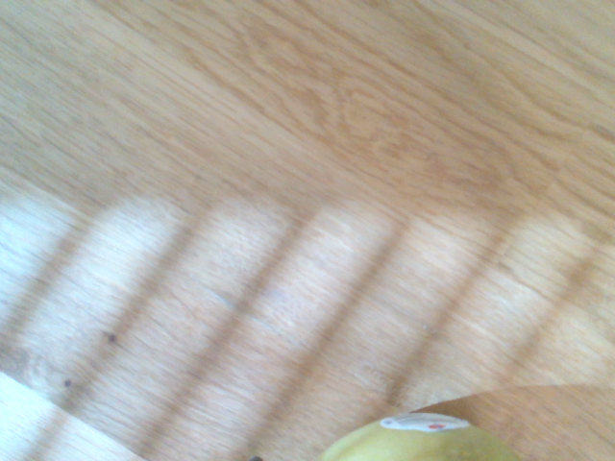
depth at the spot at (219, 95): 6.5 inches
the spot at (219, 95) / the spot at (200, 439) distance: 3.9 inches
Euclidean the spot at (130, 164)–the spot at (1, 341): 2.5 inches
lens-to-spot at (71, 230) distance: 6.6 inches
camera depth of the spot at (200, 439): 6.8 inches
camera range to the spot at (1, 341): 6.6 inches
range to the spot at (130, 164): 6.6 inches
